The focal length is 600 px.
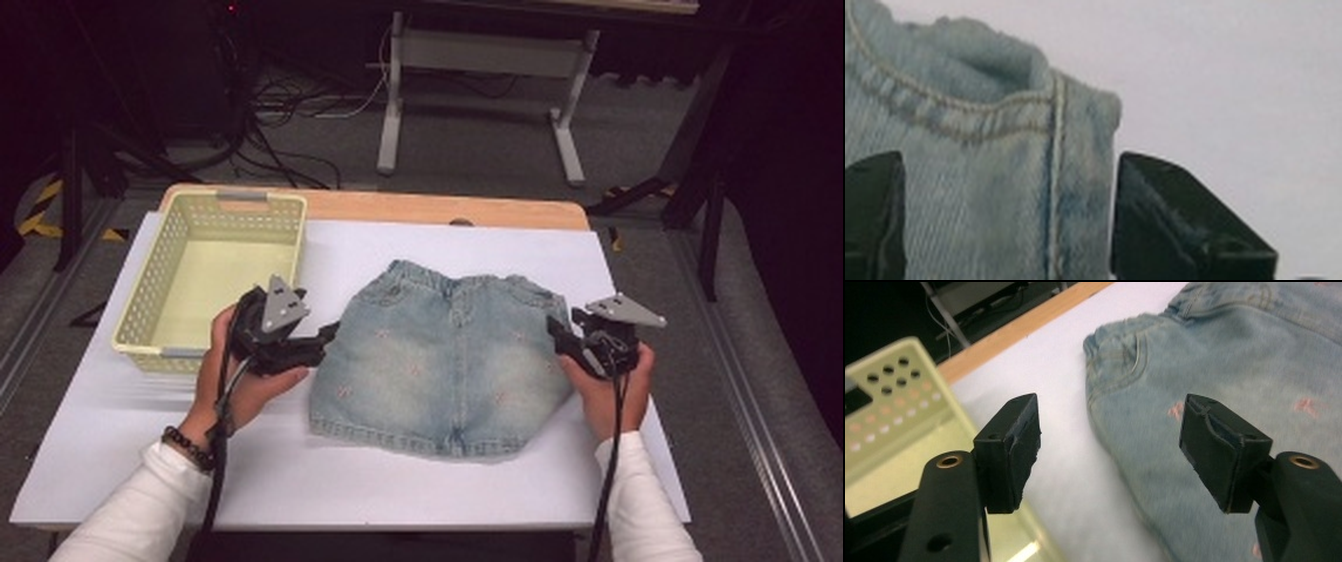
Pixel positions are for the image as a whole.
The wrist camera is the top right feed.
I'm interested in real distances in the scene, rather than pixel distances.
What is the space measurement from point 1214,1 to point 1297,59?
47 millimetres

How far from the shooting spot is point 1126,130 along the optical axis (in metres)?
0.227

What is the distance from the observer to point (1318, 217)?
0.215 meters

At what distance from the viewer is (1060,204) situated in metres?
0.118

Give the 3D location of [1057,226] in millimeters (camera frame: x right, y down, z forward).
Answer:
(-7, 16, 113)

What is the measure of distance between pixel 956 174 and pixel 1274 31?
19.4cm

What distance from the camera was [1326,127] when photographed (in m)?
0.249

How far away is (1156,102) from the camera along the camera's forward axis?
0.789ft

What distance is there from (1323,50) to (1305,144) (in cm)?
6.3

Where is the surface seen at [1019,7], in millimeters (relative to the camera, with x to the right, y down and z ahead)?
(-34, -59, 267)

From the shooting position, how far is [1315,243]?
20.7 centimetres

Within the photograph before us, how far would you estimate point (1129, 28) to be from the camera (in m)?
0.270

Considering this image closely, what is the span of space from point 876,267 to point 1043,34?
0.197 meters

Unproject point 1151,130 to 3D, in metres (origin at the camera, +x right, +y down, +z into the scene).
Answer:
(0.020, -0.003, 0.229)

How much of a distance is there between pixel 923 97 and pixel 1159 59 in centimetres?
13.2

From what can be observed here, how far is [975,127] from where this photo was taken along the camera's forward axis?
0.144 meters

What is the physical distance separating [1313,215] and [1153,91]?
0.233ft

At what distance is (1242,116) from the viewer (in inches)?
9.60
